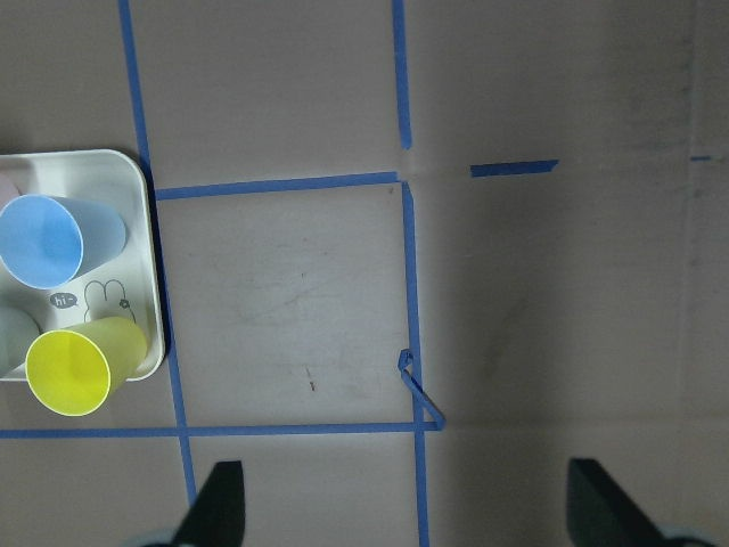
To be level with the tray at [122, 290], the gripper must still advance 354 mm.
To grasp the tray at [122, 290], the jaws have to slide left.
